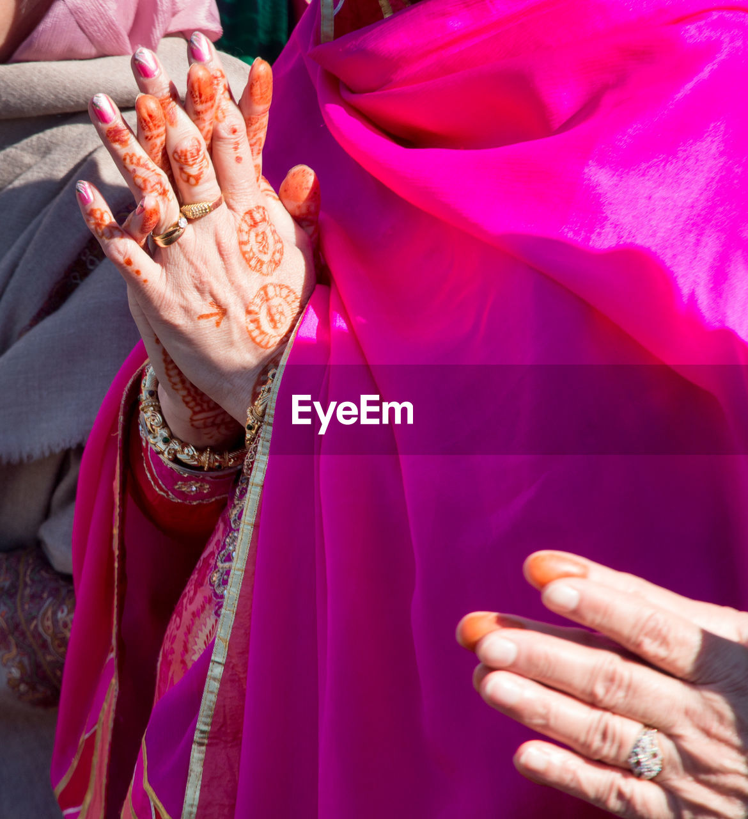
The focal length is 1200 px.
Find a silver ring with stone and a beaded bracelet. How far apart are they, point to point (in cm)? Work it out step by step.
Silver ring with stone: pixel (646, 755), depth ≈ 41.8 cm
Beaded bracelet: pixel (172, 443), depth ≈ 62.4 cm
Gap across the image ≈ 22.4 cm
Depth gap = 62.4 − 41.8 = 20.6 cm
Straight-line distance = √(gap across the image² + depth gap²) = √(22.4² + 20.6²) = 30.4 cm
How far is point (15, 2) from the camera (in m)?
0.811
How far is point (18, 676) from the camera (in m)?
0.759
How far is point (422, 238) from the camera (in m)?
0.593
